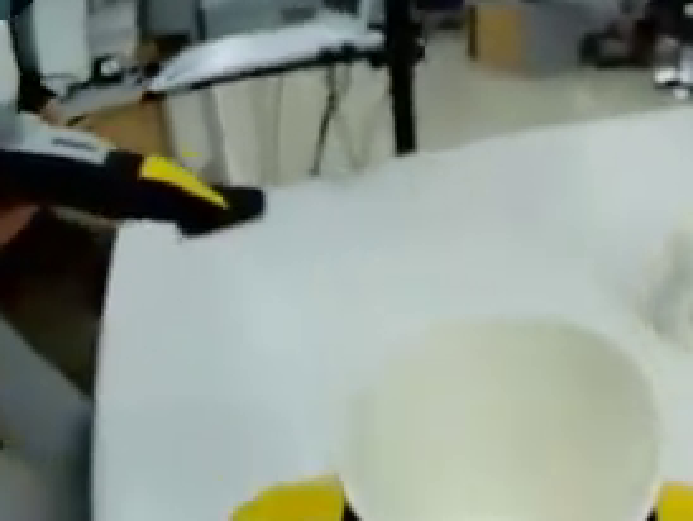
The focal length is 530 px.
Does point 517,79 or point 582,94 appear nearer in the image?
point 582,94

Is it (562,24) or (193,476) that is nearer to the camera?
(193,476)

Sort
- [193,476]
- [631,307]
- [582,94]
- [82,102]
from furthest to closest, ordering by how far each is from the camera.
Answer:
1. [582,94]
2. [82,102]
3. [631,307]
4. [193,476]

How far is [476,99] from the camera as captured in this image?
4197 millimetres

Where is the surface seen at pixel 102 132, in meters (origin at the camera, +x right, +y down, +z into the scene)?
(-0.909, -0.437, 1.767)

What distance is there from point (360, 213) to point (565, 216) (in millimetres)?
195

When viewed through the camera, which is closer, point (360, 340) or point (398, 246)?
point (360, 340)

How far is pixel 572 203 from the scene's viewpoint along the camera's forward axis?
18.88 inches

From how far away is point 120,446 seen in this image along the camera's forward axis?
0.940ft

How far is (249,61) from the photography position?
1.865 feet

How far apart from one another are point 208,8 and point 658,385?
645.8 cm

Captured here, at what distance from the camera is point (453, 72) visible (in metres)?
5.210

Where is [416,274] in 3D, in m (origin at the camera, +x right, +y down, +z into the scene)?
(0.053, 0.011, 0.407)

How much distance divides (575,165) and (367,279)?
1.037 ft

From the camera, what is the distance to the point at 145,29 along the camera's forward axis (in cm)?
573.7

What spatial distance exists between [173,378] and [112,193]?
0.454 ft

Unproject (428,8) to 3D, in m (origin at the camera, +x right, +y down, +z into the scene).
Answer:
(0.810, -2.847, 5.553)

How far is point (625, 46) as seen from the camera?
181.83 inches

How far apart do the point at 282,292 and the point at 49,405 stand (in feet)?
0.647

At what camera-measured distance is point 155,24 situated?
225.18 inches

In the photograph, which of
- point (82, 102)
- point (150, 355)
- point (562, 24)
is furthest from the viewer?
point (562, 24)

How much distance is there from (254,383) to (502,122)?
3604 mm

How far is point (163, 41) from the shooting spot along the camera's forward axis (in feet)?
19.175
